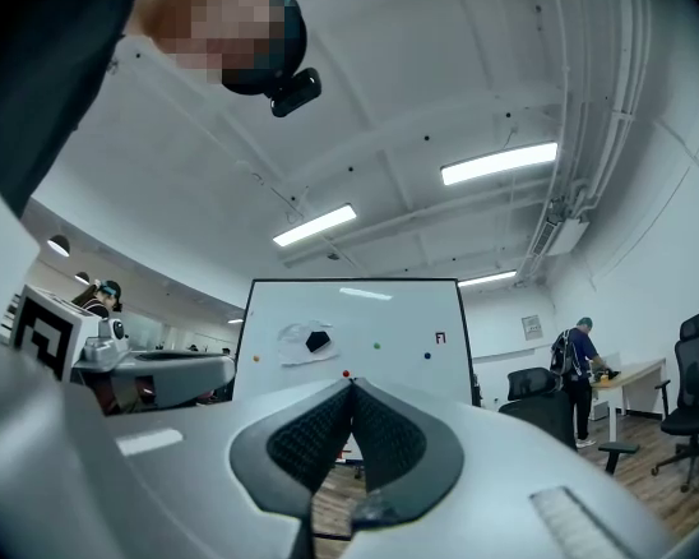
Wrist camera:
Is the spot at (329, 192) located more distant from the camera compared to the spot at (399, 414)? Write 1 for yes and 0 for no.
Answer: 1
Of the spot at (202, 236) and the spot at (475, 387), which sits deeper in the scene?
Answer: spot at (202, 236)
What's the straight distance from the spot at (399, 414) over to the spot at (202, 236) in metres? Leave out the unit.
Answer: 4.54
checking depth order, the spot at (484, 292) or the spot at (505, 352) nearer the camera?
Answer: spot at (505, 352)
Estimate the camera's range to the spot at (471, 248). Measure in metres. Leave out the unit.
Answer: 3.41
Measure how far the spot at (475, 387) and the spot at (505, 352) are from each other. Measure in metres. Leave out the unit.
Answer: 4.24
